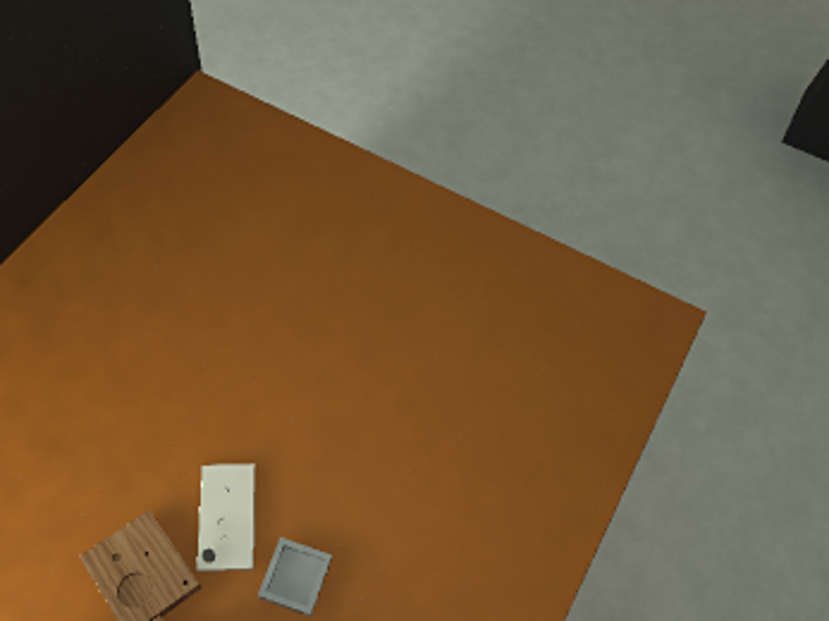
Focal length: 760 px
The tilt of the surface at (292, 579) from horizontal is 0 deg.
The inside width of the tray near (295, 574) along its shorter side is 6.2 centimetres.
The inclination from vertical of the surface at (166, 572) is 89 deg.
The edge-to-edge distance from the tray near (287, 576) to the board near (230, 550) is 2.2 centimetres.
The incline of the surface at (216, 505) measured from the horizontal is 1 deg.
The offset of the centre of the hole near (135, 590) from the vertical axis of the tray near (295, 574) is 22.6 centimetres.
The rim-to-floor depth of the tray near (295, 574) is 1.3 centimetres.
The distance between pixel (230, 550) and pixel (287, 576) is 9.2 centimetres.
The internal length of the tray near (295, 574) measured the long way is 7.1 centimetres.
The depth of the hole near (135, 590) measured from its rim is 0.9 centimetres.
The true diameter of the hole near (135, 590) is 4.9 centimetres.
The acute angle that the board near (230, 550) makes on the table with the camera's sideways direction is 85 deg.
